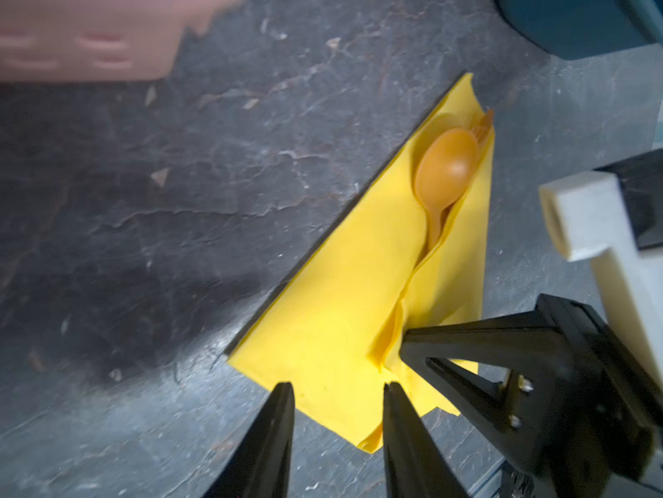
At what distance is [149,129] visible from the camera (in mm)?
93

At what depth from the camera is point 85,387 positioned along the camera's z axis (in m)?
0.098

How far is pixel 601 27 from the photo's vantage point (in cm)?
15.9

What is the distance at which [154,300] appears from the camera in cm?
10.4

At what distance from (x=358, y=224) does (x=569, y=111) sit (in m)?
0.256

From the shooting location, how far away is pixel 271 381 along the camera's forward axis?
134mm

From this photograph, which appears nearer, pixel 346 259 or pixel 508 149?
pixel 346 259

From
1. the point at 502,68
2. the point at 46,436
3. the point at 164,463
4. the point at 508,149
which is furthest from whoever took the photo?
the point at 508,149

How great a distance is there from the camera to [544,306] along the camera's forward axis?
166 mm

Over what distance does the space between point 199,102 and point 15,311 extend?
0.083m

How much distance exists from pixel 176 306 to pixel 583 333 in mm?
188

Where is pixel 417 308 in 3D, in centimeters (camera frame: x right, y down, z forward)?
(5.4, 3.5, 17.4)

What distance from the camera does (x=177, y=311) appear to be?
10.8 centimetres

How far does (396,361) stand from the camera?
0.172 m

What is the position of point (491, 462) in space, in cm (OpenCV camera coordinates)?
(16.3, 20.3, 28.6)

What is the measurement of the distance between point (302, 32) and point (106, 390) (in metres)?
0.148

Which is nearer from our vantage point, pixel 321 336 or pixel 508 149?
pixel 321 336

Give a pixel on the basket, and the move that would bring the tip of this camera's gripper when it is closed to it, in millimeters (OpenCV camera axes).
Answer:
(47, 46), offset (-78, -99, -20)
